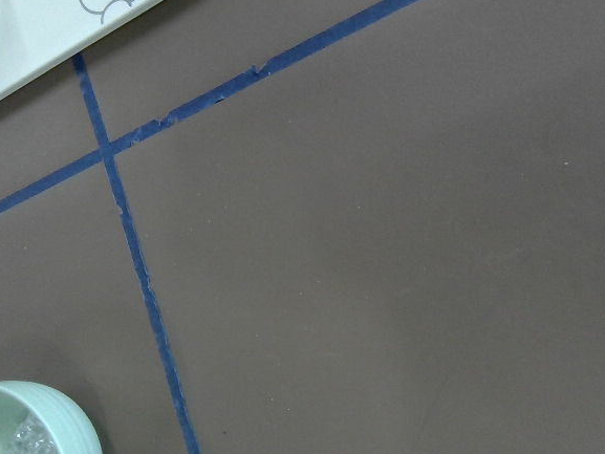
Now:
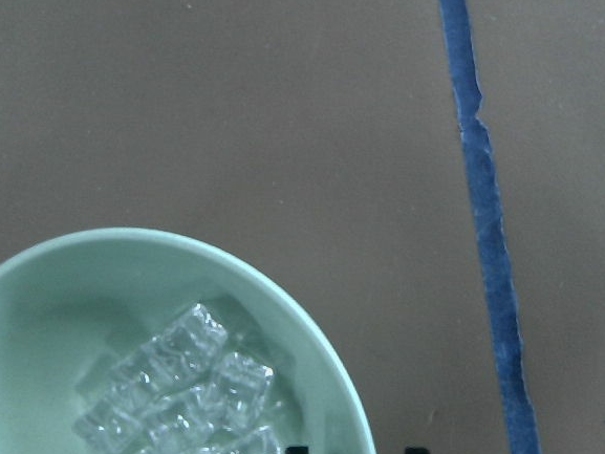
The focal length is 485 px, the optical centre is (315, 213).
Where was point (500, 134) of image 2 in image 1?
[157, 295]
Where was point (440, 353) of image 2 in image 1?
[151, 407]
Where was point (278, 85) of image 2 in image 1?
[66, 283]
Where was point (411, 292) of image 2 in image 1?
[134, 378]
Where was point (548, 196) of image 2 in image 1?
[181, 323]
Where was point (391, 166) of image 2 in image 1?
[117, 317]
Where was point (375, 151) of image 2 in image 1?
[109, 310]
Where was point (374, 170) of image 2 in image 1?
[111, 320]
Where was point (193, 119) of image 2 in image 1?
[35, 305]
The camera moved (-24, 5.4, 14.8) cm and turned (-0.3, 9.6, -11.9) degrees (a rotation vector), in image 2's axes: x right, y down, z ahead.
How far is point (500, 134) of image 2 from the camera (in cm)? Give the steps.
Same point in image 1: (157, 295)
Lens distortion: small
Without the rotation = (157, 295) rotated by (0.3, -9.6, 11.9) degrees = (47, 253)
Shift in x = 47 - 500 = -453 px
Pixels from centre = 47 - 315 = -268 px
Depth = (focal length · move right - pixels from centre · move ahead) / shift = (485 · (-24) - (-268) · 14.8) / (-453) = (-11640 - (-3966.4)) / (-453) = -7673.6 / (-453) = 16.9 cm
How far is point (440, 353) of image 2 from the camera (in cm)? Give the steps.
Same point in image 1: (151, 407)
Lens distortion: small
Without the rotation = (151, 407) rotated by (0.3, -9.6, 11.9) degrees = (14, 370)
Shift in x = 14 - 440 = -426 px
Pixels from centre = 14 - 315 = -301 px
Depth = (focal length · move right - pixels from centre · move ahead) / shift = (485 · (-24) - (-301) · 14.8) / (-426) = (-11640 - (-4454.8)) / (-426) = -7185.2 / (-426) = 16.9 cm
